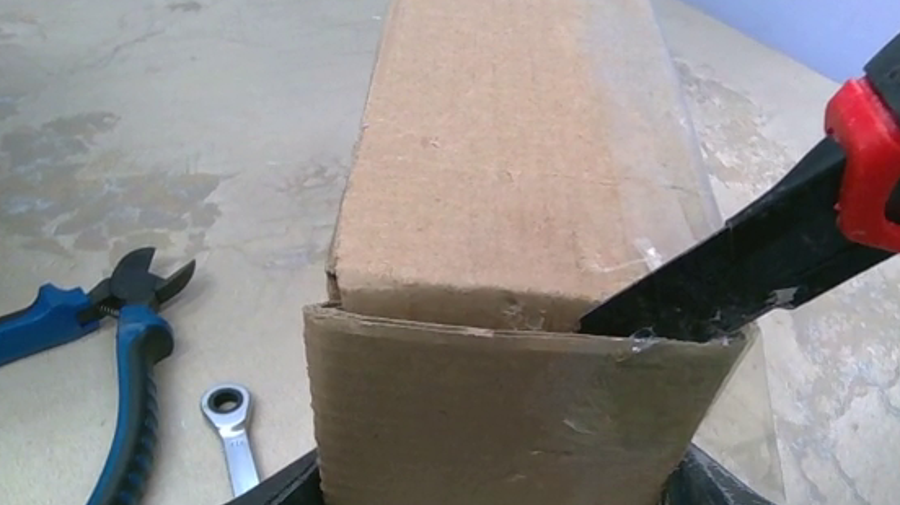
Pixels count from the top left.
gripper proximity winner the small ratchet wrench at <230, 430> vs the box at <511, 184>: The box.
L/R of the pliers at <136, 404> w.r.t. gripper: Left.
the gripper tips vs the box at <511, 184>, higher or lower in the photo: Lower.
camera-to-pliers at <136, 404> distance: 10 in.
